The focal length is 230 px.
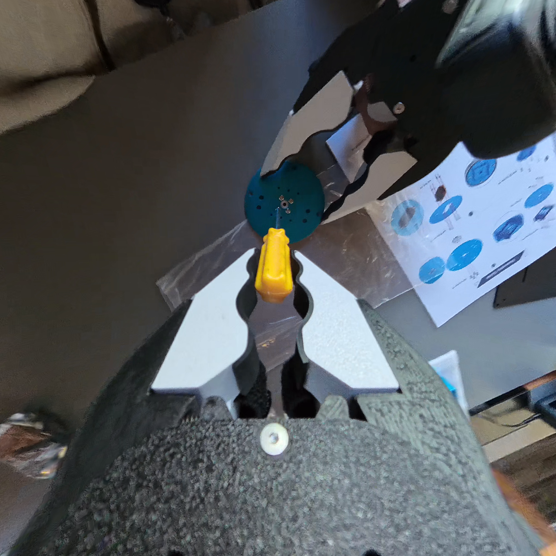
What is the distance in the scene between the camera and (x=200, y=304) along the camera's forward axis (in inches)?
3.63

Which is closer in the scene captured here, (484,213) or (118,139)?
(118,139)

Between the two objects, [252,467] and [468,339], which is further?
[468,339]

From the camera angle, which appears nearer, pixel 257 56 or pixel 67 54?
pixel 67 54

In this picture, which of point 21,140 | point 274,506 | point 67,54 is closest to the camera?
point 274,506

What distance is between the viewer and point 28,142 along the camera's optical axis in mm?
192

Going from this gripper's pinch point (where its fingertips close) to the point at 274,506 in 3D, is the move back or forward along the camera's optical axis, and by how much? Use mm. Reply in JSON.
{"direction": "back", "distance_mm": 111}

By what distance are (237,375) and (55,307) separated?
0.271m

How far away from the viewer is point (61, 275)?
8.98 inches

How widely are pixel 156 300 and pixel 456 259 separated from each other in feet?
1.181

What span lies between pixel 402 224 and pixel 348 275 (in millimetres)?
84

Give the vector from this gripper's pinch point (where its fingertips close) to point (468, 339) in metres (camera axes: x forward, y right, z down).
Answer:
(0.187, 0.277, 0.104)

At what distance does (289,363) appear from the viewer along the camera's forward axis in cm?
30.2

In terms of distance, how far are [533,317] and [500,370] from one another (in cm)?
9.5

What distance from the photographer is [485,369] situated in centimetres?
36.6

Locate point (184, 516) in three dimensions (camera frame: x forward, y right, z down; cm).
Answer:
(4.0, -1.6, 4.1)

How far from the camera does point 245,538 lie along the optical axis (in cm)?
3.8

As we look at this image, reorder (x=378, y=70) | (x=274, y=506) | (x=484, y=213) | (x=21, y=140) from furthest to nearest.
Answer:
(x=484, y=213) → (x=21, y=140) → (x=378, y=70) → (x=274, y=506)

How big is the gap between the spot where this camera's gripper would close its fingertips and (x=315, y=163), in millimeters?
133

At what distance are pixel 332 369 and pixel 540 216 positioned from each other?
1.291 feet

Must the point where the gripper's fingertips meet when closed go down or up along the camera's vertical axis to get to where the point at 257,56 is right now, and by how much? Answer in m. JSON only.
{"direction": "up", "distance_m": 0.172}

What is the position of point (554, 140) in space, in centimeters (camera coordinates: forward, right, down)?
(25.9, 30.7, -15.3)

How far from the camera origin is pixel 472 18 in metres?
0.086

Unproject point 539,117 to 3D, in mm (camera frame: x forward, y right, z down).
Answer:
(73, 82, -50)

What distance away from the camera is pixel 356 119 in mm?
225

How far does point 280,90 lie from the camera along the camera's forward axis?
20.8cm

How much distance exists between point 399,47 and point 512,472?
3.158 metres
